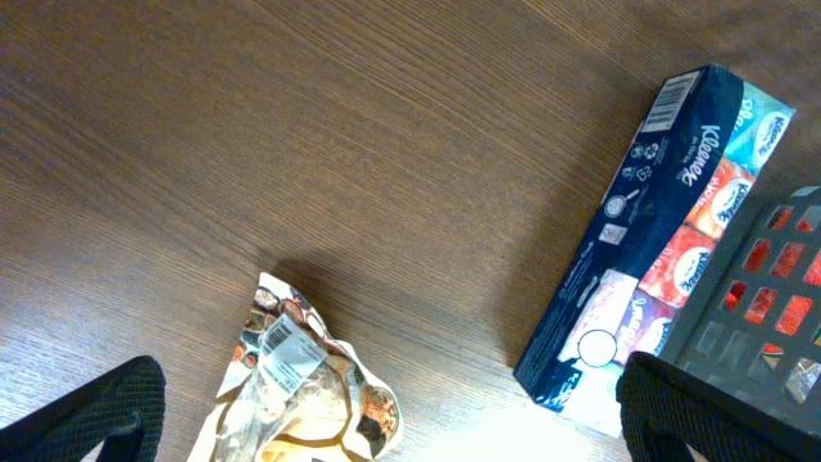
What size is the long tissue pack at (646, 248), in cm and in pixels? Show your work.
True size ≈ 26.2 cm
Edge pixels: (557, 411), (739, 79)
Size in pixels = sqrt((739 - 557)^2 + (411 - 79)^2) = 379 px
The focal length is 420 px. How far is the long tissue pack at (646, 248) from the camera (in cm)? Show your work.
Distance from the camera = focal length * true size / size in pixels = 420 * 26.2 / 379 = 29.0 cm
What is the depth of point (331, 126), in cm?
29.9
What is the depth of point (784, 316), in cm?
26.9
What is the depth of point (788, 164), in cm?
36.0
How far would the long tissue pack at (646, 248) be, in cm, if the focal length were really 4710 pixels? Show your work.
Distance from the camera = focal length * true size / size in pixels = 4710 * 26.2 / 379 = 325.6 cm
